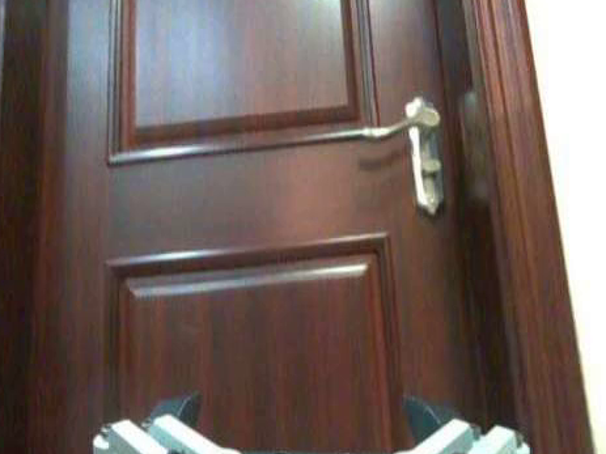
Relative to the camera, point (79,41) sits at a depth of 74 cm.
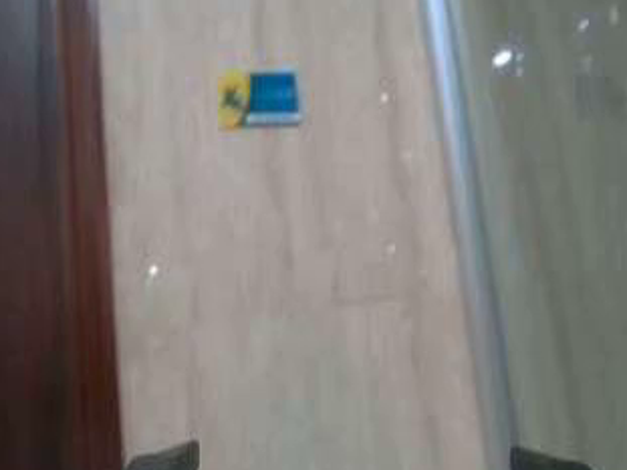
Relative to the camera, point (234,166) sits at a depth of 92 cm.
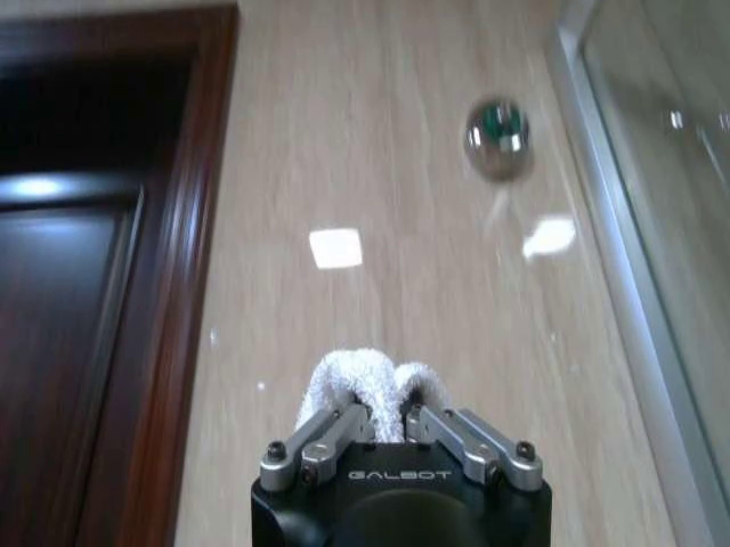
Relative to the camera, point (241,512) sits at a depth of 33 cm.
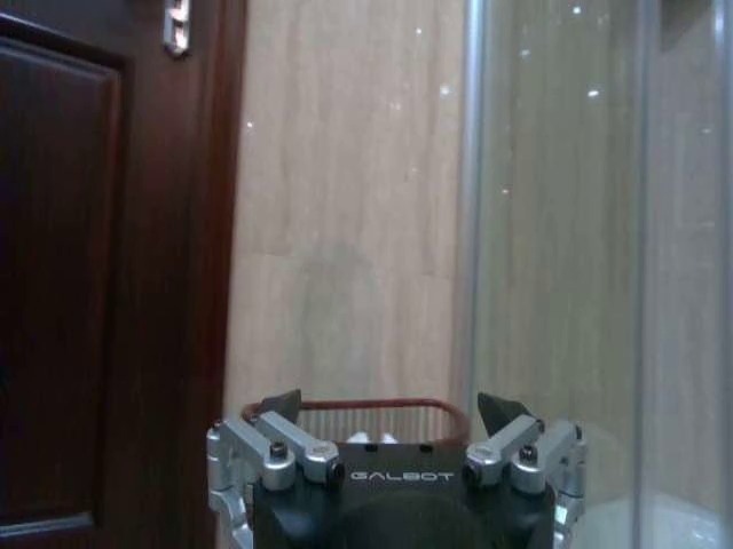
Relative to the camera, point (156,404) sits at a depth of 71 cm.
